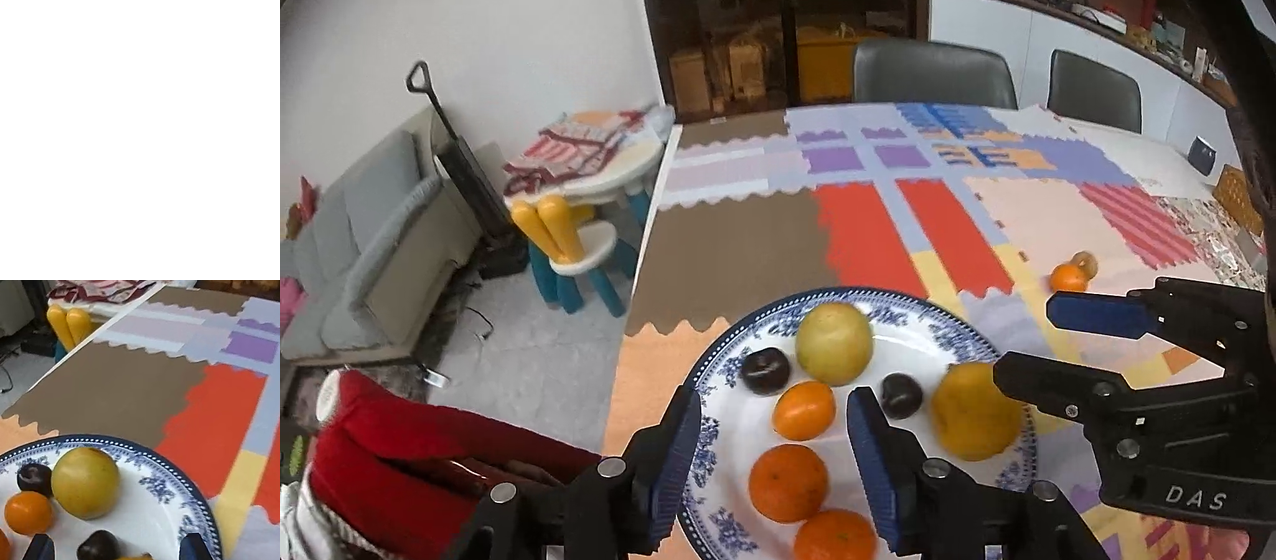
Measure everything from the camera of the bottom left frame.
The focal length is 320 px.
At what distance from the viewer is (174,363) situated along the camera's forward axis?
14.78 inches

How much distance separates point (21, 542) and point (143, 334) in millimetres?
323

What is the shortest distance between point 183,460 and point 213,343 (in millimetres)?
206

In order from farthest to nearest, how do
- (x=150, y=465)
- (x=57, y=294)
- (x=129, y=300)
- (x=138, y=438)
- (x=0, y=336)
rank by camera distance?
(x=0, y=336)
(x=57, y=294)
(x=129, y=300)
(x=138, y=438)
(x=150, y=465)

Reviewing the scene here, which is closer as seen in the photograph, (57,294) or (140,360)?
(140,360)

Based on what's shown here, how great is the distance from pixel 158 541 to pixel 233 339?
12.04 inches

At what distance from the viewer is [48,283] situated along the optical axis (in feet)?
5.975

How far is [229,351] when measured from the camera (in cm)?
38.8

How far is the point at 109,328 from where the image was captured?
0.461 m

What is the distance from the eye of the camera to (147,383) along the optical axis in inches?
13.69

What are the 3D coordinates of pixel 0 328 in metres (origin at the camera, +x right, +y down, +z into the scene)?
(-0.885, -0.616, 1.866)

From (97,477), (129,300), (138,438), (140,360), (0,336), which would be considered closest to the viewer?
(97,477)

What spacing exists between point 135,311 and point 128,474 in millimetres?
344

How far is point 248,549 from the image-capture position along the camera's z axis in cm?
19.8

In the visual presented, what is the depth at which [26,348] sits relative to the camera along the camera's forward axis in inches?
77.33

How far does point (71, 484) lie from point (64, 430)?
0.107 metres

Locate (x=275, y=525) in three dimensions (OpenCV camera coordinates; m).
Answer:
(0.101, 0.074, 0.210)

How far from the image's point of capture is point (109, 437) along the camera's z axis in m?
0.266

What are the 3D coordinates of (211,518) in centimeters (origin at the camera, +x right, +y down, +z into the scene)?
(4.9, 6.5, 20.3)

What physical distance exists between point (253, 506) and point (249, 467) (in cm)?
3.9

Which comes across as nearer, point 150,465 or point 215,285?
point 150,465

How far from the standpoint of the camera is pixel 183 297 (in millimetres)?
541

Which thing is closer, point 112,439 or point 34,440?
point 112,439
